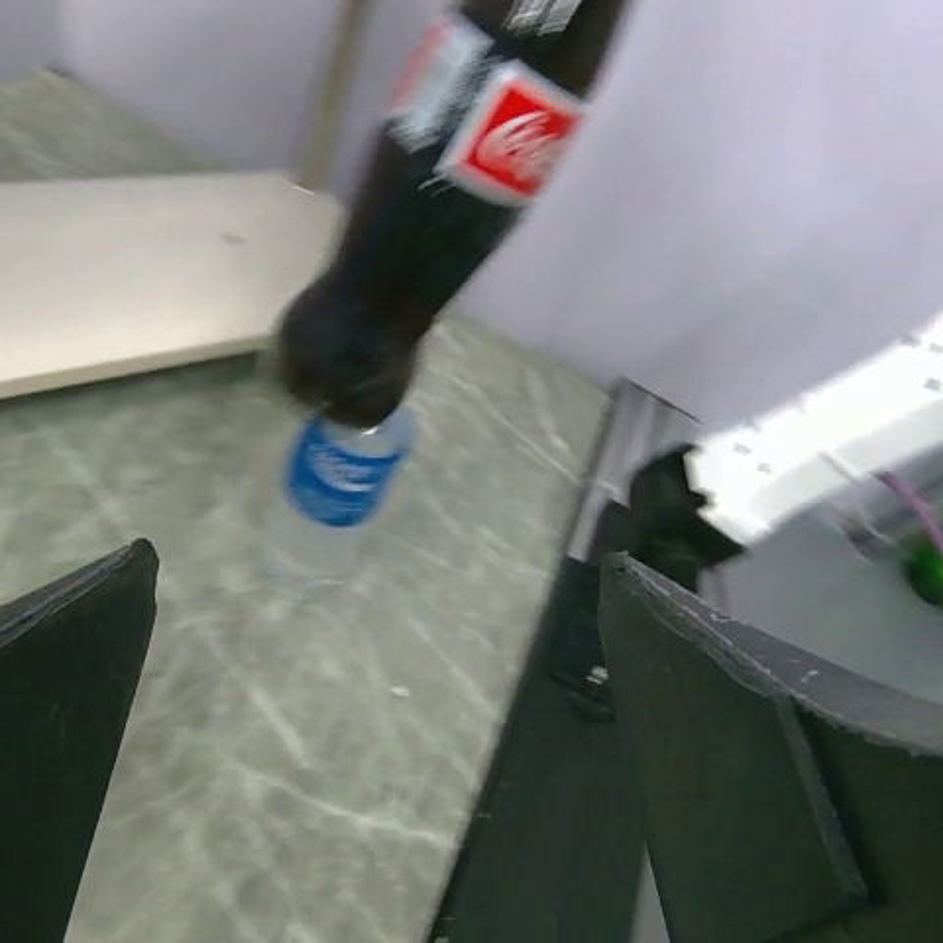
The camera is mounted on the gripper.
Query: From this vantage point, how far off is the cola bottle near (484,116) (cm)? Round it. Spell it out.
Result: twenty-four centimetres
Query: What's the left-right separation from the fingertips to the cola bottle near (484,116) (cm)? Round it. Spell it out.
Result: right three centimetres
